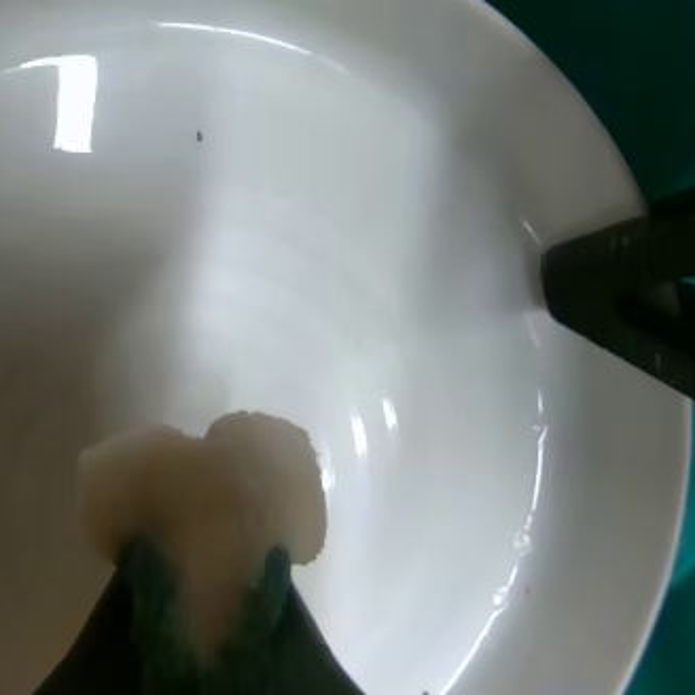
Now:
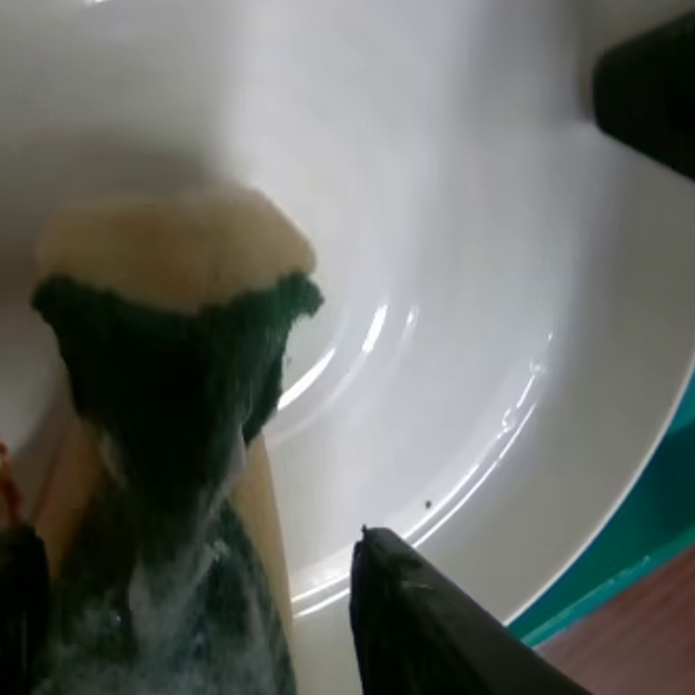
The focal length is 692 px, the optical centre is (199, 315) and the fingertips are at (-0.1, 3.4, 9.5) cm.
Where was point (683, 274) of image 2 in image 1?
[654, 446]
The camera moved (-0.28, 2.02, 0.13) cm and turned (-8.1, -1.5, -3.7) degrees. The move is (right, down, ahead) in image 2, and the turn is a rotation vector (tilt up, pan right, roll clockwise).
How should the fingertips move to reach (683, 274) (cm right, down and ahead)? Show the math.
Same point in image 1: (654, 446)
Lens distortion: small
Without the rotation = (654, 446) rotated by (8.1, 1.5, 3.7) degrees = (665, 378)
Parallax in y = 378 - 274 = 104 px
Pixels from centre = 378 - 315 = 63 px
Depth = (focal length * move down - pixels from centre * move ahead) / parallax = (692 * 2.02 - 63 * 0.13) / 104 = (1397.84 - 8.19) / 104 = 1389.65 / 104 = 13.4 cm
Right of the camera = (x - centre x) * depth / focal length = (683 - 199) * 13.4 / 692 = 9.4 cm
Down from the camera = (y - centre y) * depth / focal length = (274 - 315) * 13.4 / 692 = -0.8 cm
Offset = (right, down, depth) - fingertips = (9.4, -0.8, 13.4) - (-0.1, 3.4, 9.5) = (9.5, -4.2, 3.9) cm
Between the fingers? no
